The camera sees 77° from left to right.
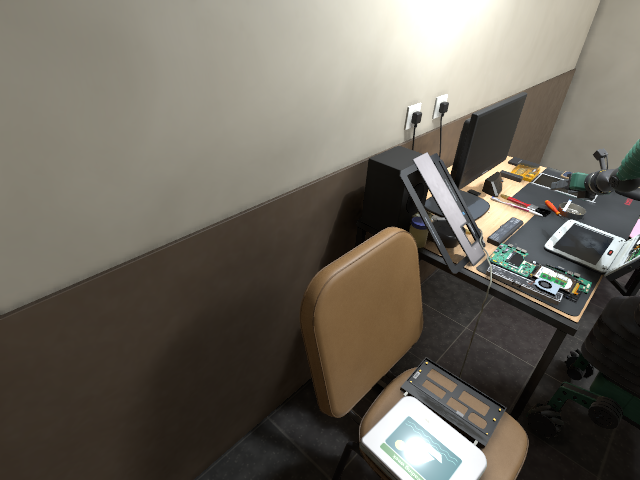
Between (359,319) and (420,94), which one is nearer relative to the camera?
(359,319)

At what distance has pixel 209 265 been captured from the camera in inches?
39.60

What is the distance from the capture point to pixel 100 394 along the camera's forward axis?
92.3 centimetres

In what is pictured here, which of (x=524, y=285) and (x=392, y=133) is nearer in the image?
(x=524, y=285)

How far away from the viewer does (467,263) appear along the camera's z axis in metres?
1.219

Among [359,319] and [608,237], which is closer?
[359,319]

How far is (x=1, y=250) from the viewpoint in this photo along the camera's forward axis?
2.165 feet

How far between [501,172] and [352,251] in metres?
1.084

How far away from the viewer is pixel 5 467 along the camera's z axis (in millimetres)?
820

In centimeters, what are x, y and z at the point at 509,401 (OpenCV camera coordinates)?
(79.9, 68.1, 168.5)

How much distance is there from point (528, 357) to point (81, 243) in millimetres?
1905

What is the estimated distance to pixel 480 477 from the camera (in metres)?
0.979

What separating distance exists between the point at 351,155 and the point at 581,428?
143.0 centimetres

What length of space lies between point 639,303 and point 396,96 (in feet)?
3.488

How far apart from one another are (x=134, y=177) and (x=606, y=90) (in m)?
3.223

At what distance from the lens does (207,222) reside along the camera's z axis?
958 mm

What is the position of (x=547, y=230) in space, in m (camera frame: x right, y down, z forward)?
(0.793, -0.033, 1.393)

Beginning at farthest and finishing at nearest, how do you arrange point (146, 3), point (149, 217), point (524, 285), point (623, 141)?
1. point (623, 141)
2. point (524, 285)
3. point (149, 217)
4. point (146, 3)

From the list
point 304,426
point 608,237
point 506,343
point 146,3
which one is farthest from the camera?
point 506,343

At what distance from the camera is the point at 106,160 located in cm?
72.4

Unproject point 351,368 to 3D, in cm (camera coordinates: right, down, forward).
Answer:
(7.9, 32.3, 100.4)

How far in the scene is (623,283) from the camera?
7.796 feet

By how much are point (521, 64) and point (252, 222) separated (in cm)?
178.7
